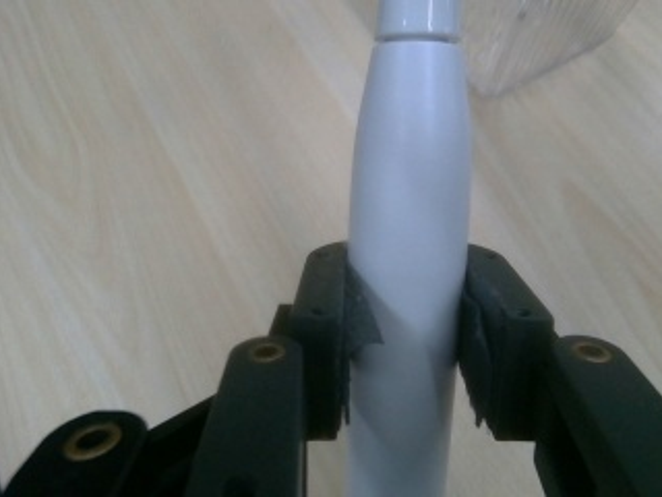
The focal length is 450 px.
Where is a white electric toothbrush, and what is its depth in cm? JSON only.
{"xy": [410, 185], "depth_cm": 8.3}
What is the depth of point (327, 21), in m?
0.228
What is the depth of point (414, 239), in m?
0.085
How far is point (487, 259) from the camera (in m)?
0.095
